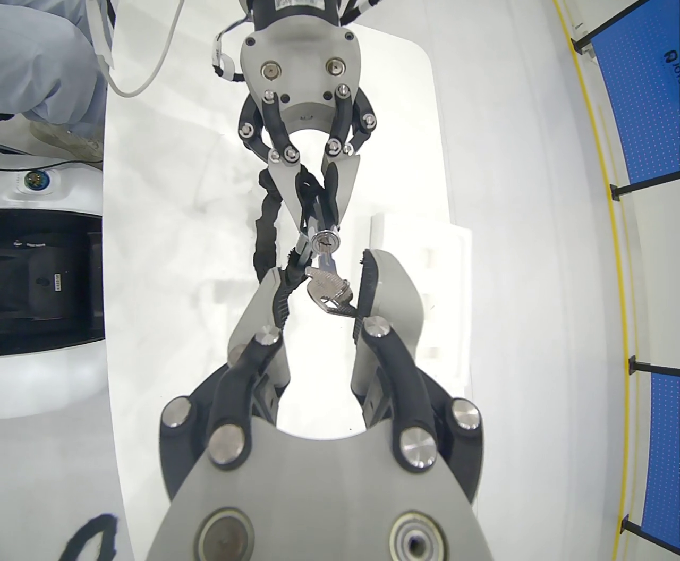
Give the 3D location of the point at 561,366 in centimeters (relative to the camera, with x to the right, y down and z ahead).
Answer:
(150.2, 65.6, 157.0)

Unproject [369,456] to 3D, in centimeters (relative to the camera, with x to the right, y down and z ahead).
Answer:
(0.8, 4.3, 5.6)

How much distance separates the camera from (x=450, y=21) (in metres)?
1.559

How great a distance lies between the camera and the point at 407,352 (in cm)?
8.0

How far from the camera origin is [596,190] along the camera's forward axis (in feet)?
6.608

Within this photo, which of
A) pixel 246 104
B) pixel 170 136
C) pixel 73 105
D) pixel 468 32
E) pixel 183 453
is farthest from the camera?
pixel 468 32

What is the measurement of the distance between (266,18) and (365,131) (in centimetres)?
9.1

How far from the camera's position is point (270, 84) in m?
0.149

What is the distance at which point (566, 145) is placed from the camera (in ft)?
6.235

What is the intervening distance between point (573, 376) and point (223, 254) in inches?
91.18

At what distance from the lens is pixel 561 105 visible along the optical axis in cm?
195.4

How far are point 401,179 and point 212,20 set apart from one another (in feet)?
1.397

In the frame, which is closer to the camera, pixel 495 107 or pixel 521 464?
pixel 521 464

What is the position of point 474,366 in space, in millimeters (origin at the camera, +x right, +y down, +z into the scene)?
(747, 530, 1315)

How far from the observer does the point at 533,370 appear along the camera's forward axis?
1470 millimetres

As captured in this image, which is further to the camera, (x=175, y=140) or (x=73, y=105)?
(x=73, y=105)

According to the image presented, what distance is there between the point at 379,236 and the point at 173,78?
40.6cm

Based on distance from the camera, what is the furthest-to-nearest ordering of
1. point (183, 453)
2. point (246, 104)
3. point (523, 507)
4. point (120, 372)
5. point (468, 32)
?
1. point (468, 32)
2. point (523, 507)
3. point (120, 372)
4. point (246, 104)
5. point (183, 453)

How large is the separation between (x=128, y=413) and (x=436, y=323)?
49.8 centimetres

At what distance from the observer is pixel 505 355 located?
4.604 feet

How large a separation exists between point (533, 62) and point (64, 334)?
3.173m

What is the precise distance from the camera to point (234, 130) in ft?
1.305

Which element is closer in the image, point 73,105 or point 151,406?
point 151,406
